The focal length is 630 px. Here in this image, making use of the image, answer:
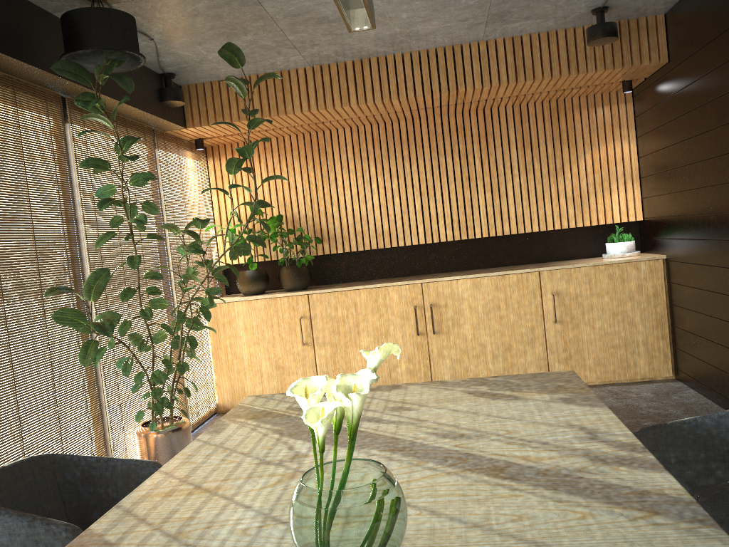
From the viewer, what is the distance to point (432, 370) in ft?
22.1

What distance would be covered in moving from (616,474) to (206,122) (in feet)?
17.7

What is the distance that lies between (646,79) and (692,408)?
129 inches

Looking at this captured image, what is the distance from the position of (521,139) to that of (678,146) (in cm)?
174

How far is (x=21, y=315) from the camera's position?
4.01 meters

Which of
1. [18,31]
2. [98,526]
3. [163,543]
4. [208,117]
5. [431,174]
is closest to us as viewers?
[163,543]

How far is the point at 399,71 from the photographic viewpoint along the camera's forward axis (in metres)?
6.06

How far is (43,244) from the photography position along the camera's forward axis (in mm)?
4306

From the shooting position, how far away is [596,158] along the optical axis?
6966 mm

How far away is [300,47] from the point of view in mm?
5554

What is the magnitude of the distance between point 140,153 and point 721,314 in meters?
5.42

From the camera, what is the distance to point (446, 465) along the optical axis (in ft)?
7.22

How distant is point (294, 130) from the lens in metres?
7.09

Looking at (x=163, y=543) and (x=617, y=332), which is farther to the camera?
(x=617, y=332)

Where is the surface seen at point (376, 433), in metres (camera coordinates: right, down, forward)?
(0.05, 0.67, 2.65)

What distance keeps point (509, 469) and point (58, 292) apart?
10.4ft

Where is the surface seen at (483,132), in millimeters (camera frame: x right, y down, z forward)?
(1334, -1582, 7103)

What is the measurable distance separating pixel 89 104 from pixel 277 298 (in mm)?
3327

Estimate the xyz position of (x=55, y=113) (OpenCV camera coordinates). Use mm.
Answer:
(-2319, -1198, 4734)

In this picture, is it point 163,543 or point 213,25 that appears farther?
point 213,25

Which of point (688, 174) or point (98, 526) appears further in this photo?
point (688, 174)

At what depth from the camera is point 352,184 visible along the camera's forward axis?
732 cm

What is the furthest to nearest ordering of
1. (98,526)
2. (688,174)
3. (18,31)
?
(688,174)
(18,31)
(98,526)
